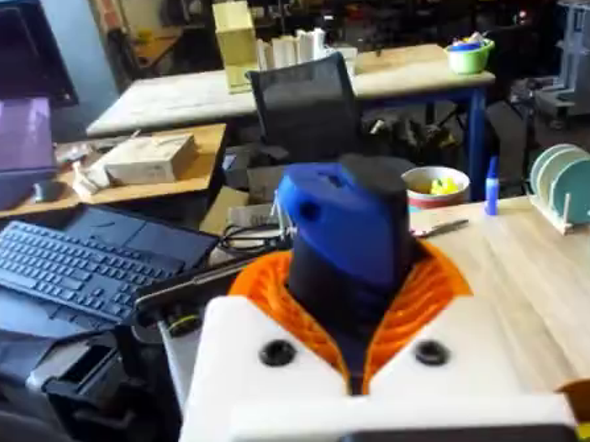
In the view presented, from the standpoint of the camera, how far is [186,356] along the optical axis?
289 mm

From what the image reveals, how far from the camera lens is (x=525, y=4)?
331.6cm

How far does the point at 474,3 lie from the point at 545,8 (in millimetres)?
509

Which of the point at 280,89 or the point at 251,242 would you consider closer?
the point at 251,242

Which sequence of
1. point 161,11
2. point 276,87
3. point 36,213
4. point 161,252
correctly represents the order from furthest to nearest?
point 161,11 → point 276,87 → point 36,213 → point 161,252

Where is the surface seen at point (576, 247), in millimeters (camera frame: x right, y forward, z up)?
(495, 806, -47)

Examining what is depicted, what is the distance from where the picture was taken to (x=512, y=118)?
10.818 ft

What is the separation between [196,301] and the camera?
0.302 metres

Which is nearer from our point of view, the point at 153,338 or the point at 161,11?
the point at 153,338

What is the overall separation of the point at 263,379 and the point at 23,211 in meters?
1.467

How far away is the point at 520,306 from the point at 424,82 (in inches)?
54.10

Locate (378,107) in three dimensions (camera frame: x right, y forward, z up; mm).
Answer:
(336, 1919, 459)

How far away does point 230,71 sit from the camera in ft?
7.060

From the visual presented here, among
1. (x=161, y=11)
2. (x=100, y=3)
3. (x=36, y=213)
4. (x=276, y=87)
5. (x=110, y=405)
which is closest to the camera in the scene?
(x=110, y=405)

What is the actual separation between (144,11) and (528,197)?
3839 mm

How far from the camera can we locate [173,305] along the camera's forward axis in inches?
11.65

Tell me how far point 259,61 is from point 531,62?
2255 mm

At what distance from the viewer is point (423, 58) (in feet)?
7.283

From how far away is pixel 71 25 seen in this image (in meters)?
2.675

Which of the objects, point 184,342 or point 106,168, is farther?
point 106,168

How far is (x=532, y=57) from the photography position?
3.325 m

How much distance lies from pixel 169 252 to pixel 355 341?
2.340 ft

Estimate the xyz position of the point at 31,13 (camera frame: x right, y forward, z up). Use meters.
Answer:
(-0.803, 1.568, 0.637)
